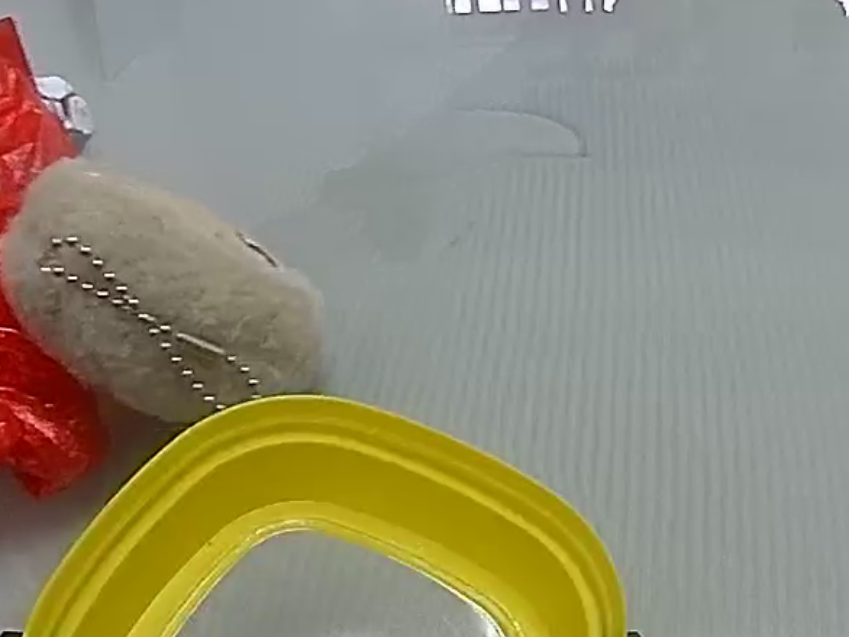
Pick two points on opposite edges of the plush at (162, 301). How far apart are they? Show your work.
Real size ≈ 4.0 cm
Edge pixels: (110, 394), (213, 213)
Size in pixels = √((213 - 110)² + (394 - 213)²) = 208 px
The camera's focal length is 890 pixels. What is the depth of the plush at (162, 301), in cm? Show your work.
Depth = focal length × real size / size in pixels = 890 × 4.0 / 208 = 17.1 cm
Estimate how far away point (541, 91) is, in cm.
27.0
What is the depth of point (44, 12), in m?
0.432
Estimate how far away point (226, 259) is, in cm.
15.9
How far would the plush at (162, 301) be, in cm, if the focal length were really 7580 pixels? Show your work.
Depth = focal length × real size / size in pixels = 7580 × 4.0 / 208 = 145.8 cm
